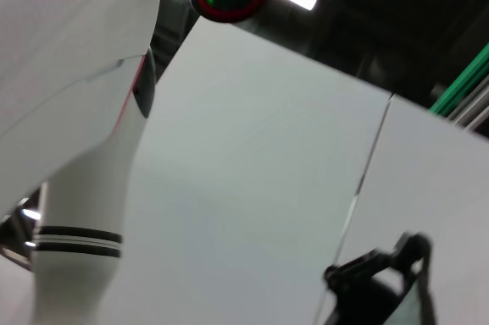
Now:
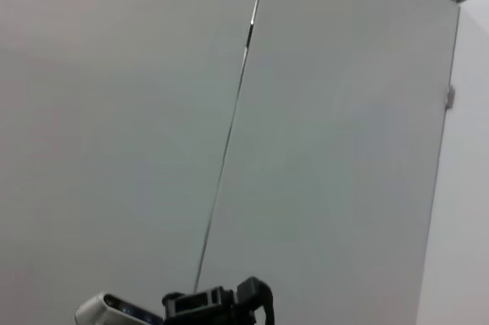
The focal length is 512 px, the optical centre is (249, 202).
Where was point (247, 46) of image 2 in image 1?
[356, 192]
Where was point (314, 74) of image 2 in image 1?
[423, 227]
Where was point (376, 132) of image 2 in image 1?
out of view
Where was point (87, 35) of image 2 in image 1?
[210, 166]
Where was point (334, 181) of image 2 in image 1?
out of view
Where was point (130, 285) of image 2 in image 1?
out of view
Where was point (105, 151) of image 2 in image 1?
[207, 272]
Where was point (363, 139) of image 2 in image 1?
[477, 300]
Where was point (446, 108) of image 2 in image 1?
out of view
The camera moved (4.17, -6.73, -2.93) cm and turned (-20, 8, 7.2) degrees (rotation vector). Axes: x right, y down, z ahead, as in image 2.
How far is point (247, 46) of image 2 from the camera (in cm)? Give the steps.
Match in image 1: (356, 192)
Lens distortion: small
Corrected for the turn = (356, 192) rotated by (20, -8, -7.2) degrees = (274, -3)
Parallax in y = -3 - 46 = -49 px
Pixels from centre = -3 - 202 = -205 px
Depth = (focal length · move down - pixels from centre · move ahead) / parallax = (512 · (-6.73) - (-205) · (-2.93)) / (-49) = (-3445.76 - 600.65) / (-49) = -4046.41 / (-49) = 82.6 cm
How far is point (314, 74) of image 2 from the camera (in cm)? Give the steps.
Match in image 1: (423, 227)
Lens distortion: small
Corrected for the turn = (423, 227) rotated by (20, -8, -7.2) degrees = (343, 28)
Parallax in y = 28 - 74 = -46 px
Pixels from centre = 28 - 202 = -174 px
Depth = (focal length · move down - pixels from centre · move ahead) / parallax = (512 · (-6.73) - (-174) · (-2.93)) / (-46) = (-3445.76 - 509.82) / (-46) = -3955.58 / (-46) = 86.0 cm
